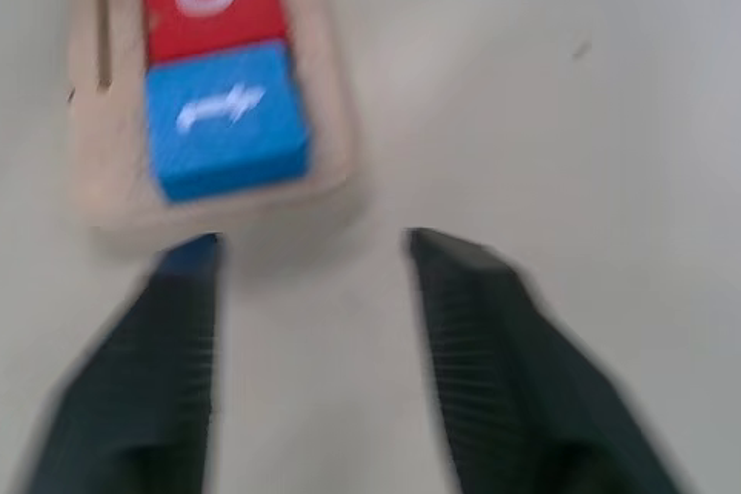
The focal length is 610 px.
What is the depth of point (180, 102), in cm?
13.0
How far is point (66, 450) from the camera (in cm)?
6.2
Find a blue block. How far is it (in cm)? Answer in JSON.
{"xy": [226, 128], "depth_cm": 12.6}
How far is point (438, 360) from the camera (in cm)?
8.7
